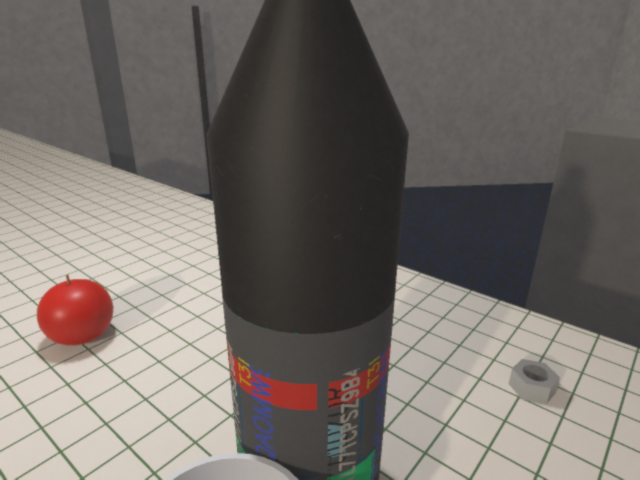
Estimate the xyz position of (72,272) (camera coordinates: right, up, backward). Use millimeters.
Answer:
(-309, -41, -563)

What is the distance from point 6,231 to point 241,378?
637 mm

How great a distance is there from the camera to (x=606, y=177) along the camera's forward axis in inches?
50.81

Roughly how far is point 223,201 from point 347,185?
0.053m

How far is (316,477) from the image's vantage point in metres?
0.228

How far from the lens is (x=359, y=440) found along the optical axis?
0.229 metres

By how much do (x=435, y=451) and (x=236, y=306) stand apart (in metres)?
0.209

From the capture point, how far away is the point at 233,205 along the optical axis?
7.07 inches

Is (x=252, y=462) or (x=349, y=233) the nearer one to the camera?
(x=349, y=233)

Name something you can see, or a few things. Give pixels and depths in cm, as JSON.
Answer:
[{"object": "nut", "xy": [532, 387], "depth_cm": 36.2}]

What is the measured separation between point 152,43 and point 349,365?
11.796ft

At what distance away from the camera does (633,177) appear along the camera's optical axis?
1.249 metres

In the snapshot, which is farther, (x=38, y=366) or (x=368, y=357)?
(x=38, y=366)

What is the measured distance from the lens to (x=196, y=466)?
222 mm

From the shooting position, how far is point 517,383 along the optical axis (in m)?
0.373

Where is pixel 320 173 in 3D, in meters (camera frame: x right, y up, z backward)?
(0.000, 0.024, -0.163)

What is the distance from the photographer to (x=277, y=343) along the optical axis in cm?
19.6

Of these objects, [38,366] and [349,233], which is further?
[38,366]
